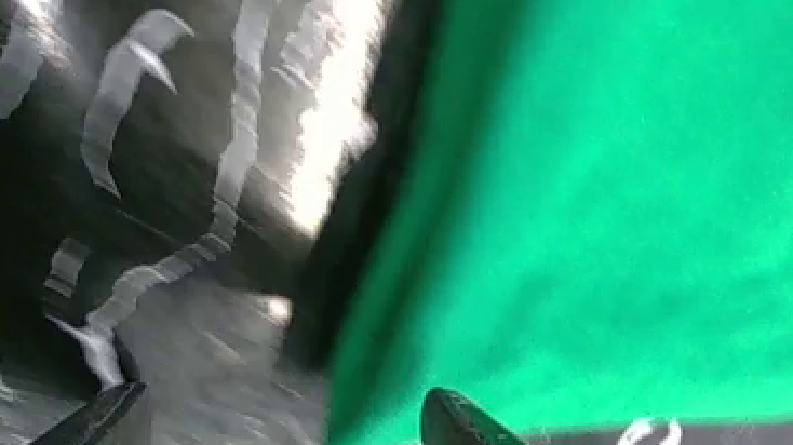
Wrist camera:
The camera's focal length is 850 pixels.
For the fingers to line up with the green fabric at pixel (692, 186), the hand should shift 0.08 m right.
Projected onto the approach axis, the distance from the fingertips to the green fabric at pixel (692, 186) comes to 0.04 m.
